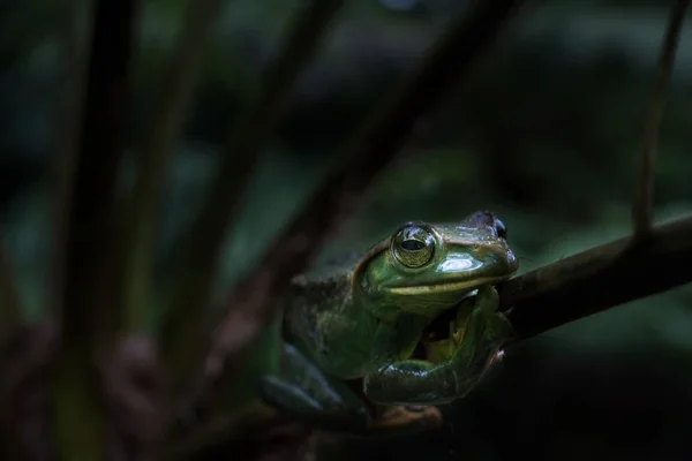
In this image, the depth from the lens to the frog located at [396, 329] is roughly 24.5 cm.
